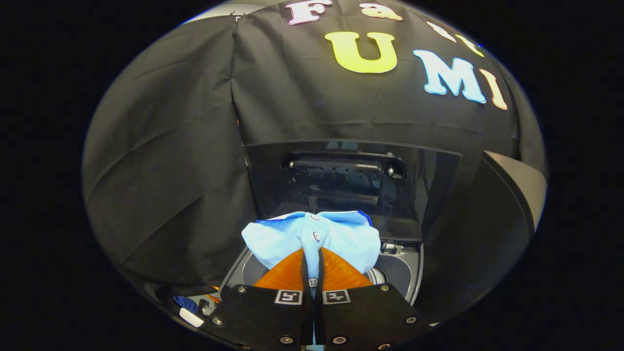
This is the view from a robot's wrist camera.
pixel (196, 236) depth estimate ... 52 cm.
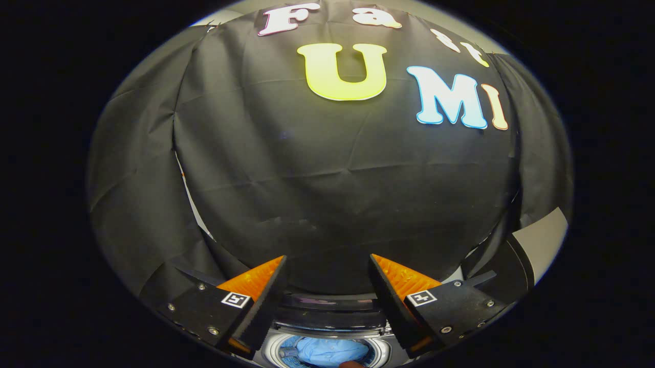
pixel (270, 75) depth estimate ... 41 cm.
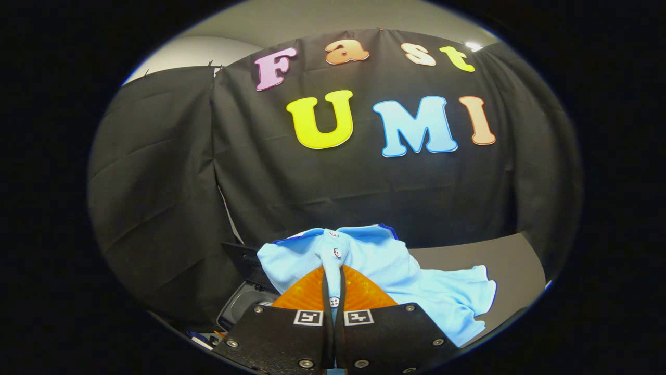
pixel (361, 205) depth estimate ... 83 cm.
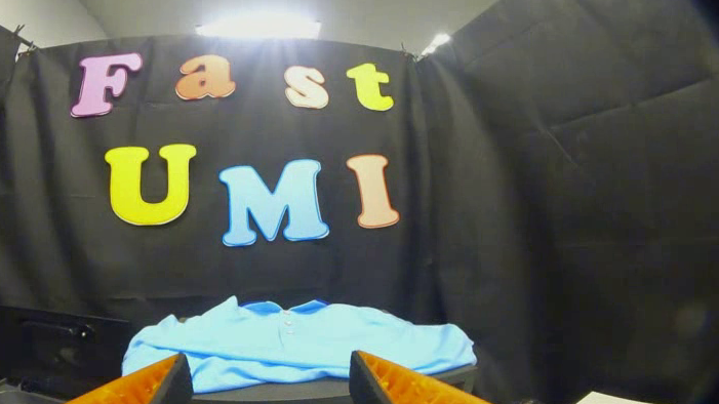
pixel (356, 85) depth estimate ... 131 cm.
